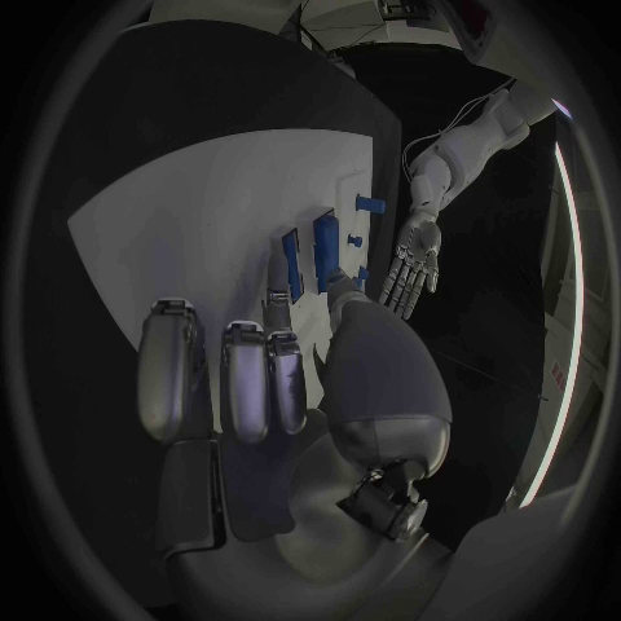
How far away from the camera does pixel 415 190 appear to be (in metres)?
0.32

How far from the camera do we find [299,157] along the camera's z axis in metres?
0.14

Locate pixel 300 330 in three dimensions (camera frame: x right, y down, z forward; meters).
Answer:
(-0.006, 0.021, 0.222)

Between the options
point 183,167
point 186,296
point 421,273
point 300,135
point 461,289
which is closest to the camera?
point 183,167

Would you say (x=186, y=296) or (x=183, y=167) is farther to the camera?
(x=186, y=296)

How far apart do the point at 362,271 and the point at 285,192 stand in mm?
234

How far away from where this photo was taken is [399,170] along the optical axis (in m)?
0.52

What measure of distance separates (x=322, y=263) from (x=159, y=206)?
0.15 meters

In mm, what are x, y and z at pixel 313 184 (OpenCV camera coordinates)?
(8, -107, 168)

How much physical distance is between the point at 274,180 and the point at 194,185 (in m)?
0.07

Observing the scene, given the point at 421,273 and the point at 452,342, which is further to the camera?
the point at 452,342

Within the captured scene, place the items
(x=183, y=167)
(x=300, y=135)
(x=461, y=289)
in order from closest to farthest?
(x=183, y=167)
(x=300, y=135)
(x=461, y=289)

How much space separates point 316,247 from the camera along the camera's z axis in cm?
17.2

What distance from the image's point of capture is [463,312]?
1.985 feet

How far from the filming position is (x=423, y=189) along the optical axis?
0.991 feet

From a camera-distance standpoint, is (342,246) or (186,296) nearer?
(186,296)

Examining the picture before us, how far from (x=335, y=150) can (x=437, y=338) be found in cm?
87.2

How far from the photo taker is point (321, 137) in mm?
158

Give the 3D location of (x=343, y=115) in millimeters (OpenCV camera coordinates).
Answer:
(51, -212, 178)

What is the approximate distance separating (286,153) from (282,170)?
0.01m

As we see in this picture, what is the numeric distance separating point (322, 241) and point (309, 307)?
81 mm

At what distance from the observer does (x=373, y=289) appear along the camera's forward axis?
53.9 centimetres

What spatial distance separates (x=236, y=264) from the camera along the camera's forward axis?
0.12m
